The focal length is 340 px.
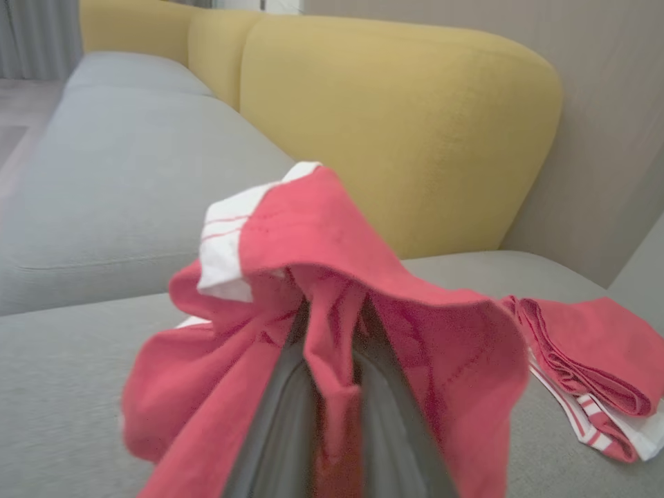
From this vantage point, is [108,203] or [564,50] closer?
[108,203]

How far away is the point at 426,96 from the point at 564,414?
18.89 inches

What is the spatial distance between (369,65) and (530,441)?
0.673 m

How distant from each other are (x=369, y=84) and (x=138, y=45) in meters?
2.143

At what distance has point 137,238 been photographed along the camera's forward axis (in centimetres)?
45.2

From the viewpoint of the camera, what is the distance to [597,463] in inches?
9.51

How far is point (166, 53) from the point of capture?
218.2 cm

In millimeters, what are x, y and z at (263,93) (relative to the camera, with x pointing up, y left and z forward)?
(515, 225, 1138)

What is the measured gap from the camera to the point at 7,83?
7.660 feet

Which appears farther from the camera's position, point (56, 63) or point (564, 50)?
point (56, 63)

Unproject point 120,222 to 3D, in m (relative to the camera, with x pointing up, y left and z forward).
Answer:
(0.036, 0.289, 0.460)

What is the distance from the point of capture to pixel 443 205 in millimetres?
592

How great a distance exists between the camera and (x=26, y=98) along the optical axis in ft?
6.921

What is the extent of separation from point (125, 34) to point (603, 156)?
2549mm

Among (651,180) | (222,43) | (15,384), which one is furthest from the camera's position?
(222,43)

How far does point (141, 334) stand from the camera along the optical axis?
11.16 inches

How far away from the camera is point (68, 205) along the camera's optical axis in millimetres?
469
